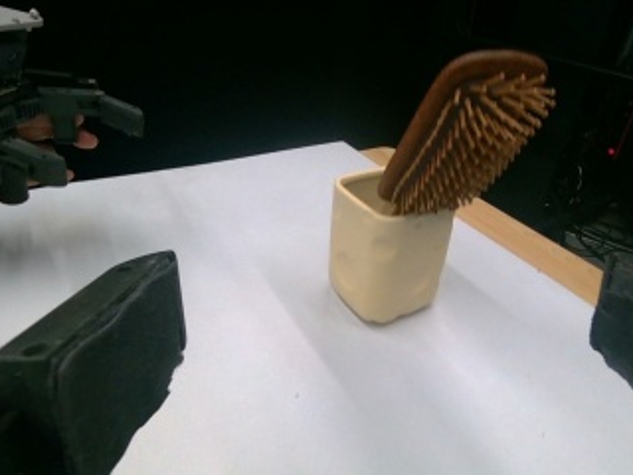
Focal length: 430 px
farther from camera (the surface at x=624, y=121 vs the surface at x=279, y=230): The surface at x=624, y=121
farther from camera (the surface at x=339, y=153 vs the surface at x=281, y=343): The surface at x=339, y=153
farther from camera (the surface at x=519, y=42 vs the surface at x=297, y=58): The surface at x=519, y=42
est. distance the surface at x=281, y=343 to the surface at x=279, y=230: 168 mm
spatial distance the surface at x=297, y=58 to the surface at x=624, y=121: 1487 mm
the surface at x=430, y=131 distance from lens: 255 mm
